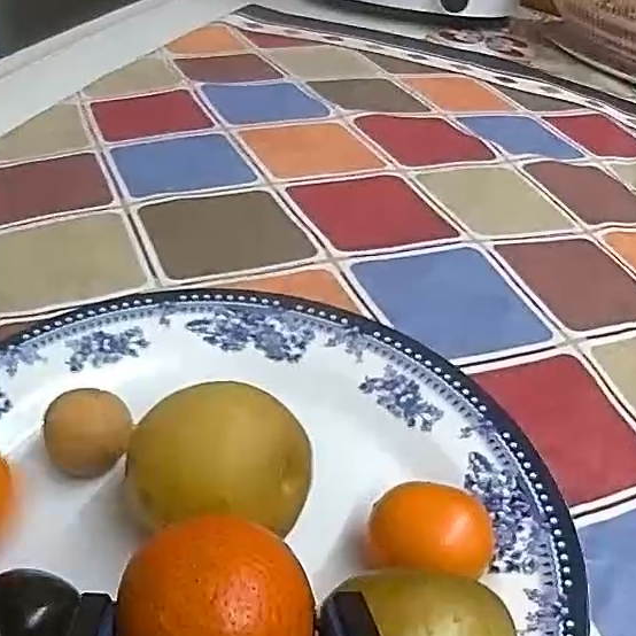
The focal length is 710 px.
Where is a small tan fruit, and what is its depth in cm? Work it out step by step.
Pixel: (85, 423)
Edges: (87, 388), (87, 477)
Span in the image = 477 − 388 = 89 px
Actual span ≈ 2.7 cm
Depth = focal length × actual span ÷ span in the image = 710 × 2.7 ÷ 89 = 21.5 cm
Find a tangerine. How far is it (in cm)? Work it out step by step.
Pixel: (212, 614)
Edges: (117, 629), (312, 633)
Span in the image = √((312 − 117)² + (633 − 629)²) = 195 px
Actual span ≈ 3.1 cm
Depth = focal length × actual span ÷ span in the image = 710 × 3.1 ÷ 195 = 11.3 cm
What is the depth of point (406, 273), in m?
0.300
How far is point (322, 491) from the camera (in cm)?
21.6
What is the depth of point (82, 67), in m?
0.488
